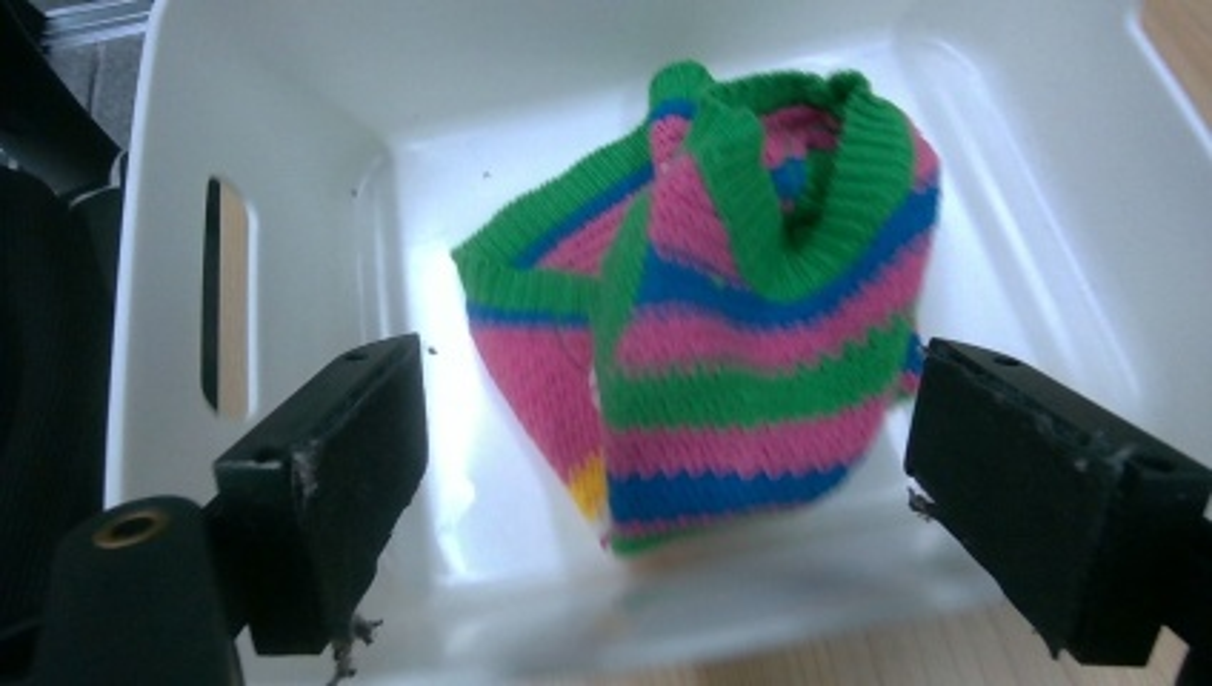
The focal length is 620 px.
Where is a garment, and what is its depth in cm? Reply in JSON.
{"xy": [716, 301], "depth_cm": 15.5}
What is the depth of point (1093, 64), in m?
0.188
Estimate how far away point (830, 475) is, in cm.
16.7
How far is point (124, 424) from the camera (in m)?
0.131
